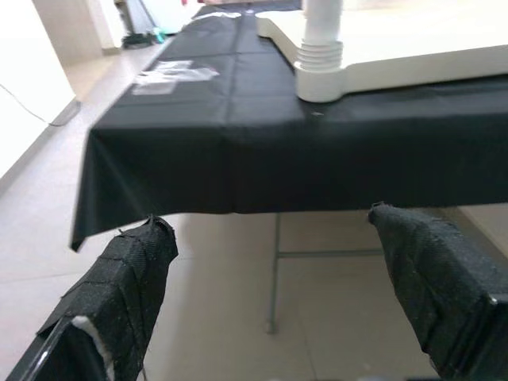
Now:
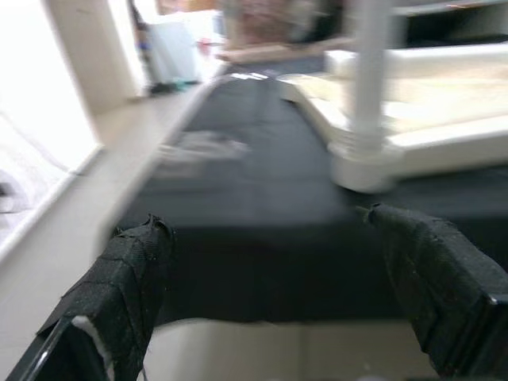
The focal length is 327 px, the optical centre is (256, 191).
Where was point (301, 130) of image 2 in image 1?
[271, 59]
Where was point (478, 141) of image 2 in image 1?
[420, 59]
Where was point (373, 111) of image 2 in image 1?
[330, 26]
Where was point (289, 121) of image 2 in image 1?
[261, 52]
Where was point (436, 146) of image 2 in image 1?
[383, 62]
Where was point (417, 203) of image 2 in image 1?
[362, 108]
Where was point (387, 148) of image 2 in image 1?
[340, 61]
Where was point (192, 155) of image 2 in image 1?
[168, 78]
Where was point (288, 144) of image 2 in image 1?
[258, 70]
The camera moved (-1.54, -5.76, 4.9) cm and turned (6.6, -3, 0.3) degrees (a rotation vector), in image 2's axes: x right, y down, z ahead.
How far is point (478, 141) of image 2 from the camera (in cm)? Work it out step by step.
In image 1: (420, 59)
Lens distortion: small
Without the rotation = (420, 59) rotated by (-6.6, 3, -0.3) degrees = (434, 97)
Parallax in x = 434 − 478 = -44 px
Pixels from centre = 434 − 256 = 178 px
Depth = (focal length × move right − pixels from centre × move ahead) ÷ parallax = (327 × (-1.54) − 178 × 4.9) ÷ (-44) = (-503.58 − 872.2) ÷ (-44) = -1375.78 ÷ (-44) = 31.3 cm
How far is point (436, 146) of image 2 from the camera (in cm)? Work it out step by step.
In image 1: (383, 62)
Lens distortion: small
Without the rotation = (383, 62) rotated by (-6.6, 3, -0.3) degrees = (397, 101)
Parallax in y = 101 − 146 = -45 px
Pixels from centre = 101 − 191 = -90 px
Depth = (focal length × move down − pixels from centre × move ahead) ÷ parallax = (327 × (-5.76) − (-90) × 4.9) ÷ (-45) = (-1883.52 − (-441)) ÷ (-45) = -1442.52 ÷ (-45) = 32.1 cm
